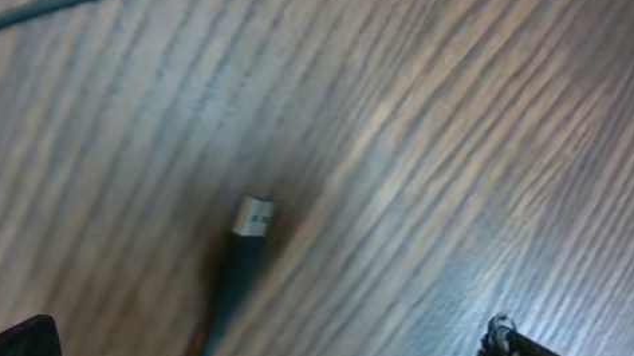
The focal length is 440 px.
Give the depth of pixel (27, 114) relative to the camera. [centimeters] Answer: 13.9 centimeters.
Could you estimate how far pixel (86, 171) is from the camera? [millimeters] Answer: 142 millimeters.
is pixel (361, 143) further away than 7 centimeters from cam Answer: Yes.
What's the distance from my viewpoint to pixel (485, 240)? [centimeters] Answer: 16.3 centimeters.
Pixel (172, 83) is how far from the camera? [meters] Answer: 0.146 meters.
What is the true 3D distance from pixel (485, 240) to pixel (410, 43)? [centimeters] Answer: 7.5 centimeters.
